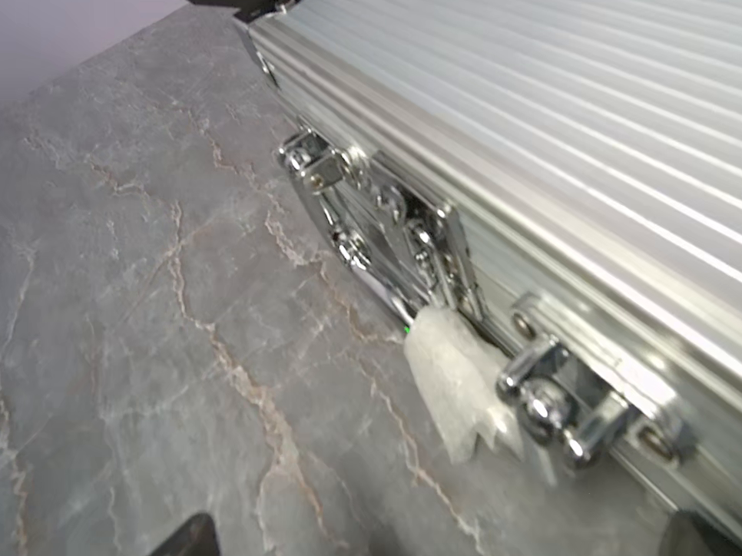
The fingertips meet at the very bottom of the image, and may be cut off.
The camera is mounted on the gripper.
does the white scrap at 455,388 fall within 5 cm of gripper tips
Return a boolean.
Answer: True
